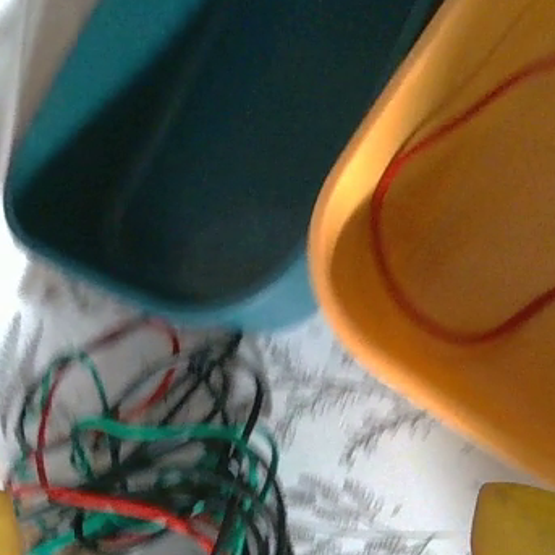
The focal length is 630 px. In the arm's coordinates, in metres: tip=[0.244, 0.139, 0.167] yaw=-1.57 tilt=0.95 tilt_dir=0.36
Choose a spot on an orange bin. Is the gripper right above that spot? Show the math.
Orange bin: at (529, 243)
Where the gripper would land: (441, 543)
Error right in the image ≈ 0.049 m
Error up in the image ≈ 0.101 m
Image right, in the arm's axes = (cos(yaw), sin(yaw)) = (cos(-1.57), sin(-1.57)) = (0.001, -1.000)
Image up, in the arm's axes = (-sin(yaw), cos(yaw)) = (1.000, 0.001)
Move = error right × image right + error up × image up = 0.049 × (0.001, -1.000) + 0.101 × (1.000, 0.001) = (0.101, -0.049) m
New position = tip + move = (0.244, 0.139) + (0.101, -0.049) = (0.345, 0.090) m
Distance to move = √(0.101² + (-0.049)²) = 0.112 m
Lined up (within 0.02 m)? 0.112 ≥ 0.02, so no
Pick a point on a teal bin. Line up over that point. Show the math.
Teal bin: at (259, 13)
Where the gripper would land: (441, 543)
Error right in the image ≈ -0.054 m
Error up in the image ≈ 0.265 m
Image right, in the arm's axes = (cos(yaw), sin(yaw)) = (cos(-1.57), sin(-1.57)) = (0.001, -1.000)
Image up, in the arm's axes = (-sin(yaw), cos(yaw)) = (1.000, 0.001)
Move = error right × image right + error up × image up = -0.054 × (0.001, -1.000) + 0.265 × (1.000, 0.001) = (0.265, 0.054) m
New position = tip + move = (0.244, 0.139) + (0.265, 0.054) = (0.509, 0.193) m
Distance to move = √(0.265² + 0.054²) = 0.270 m
Already lined up (within 0.02 m)? 0.270 ≥ 0.02, so no
